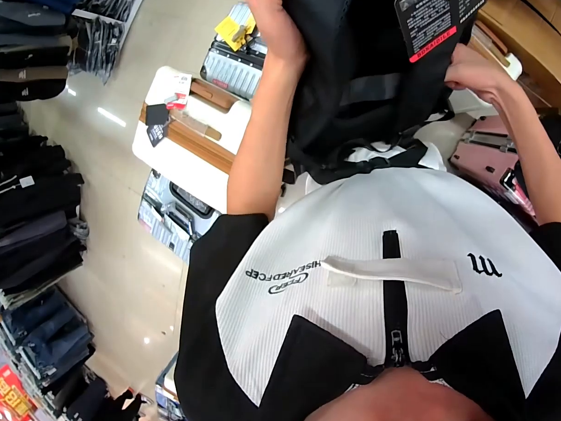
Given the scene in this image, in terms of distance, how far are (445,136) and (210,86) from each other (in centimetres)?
128.9

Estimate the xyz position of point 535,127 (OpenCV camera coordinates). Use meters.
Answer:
(0.315, -0.104, 0.237)

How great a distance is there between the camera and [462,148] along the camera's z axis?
1.174 meters

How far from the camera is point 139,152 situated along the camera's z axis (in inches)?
35.99

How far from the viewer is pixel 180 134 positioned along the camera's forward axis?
804 mm

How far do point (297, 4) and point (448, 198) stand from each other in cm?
26.7

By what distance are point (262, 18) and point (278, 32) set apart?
19mm

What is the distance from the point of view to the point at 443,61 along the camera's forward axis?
0.893 feet

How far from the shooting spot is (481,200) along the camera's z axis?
0.904 ft

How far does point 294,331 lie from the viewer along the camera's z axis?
18.5cm

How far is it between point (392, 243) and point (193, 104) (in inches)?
28.49

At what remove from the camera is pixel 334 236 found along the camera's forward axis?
0.279m

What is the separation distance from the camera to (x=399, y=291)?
0.630 ft

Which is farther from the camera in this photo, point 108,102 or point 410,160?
point 108,102

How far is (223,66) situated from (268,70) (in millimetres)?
686

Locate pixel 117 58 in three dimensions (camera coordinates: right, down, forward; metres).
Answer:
(-1.417, -1.166, 1.790)

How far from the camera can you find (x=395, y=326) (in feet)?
0.560

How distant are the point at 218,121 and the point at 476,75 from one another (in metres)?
0.651

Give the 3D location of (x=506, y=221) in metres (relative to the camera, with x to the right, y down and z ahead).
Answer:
(0.239, 0.016, 0.233)
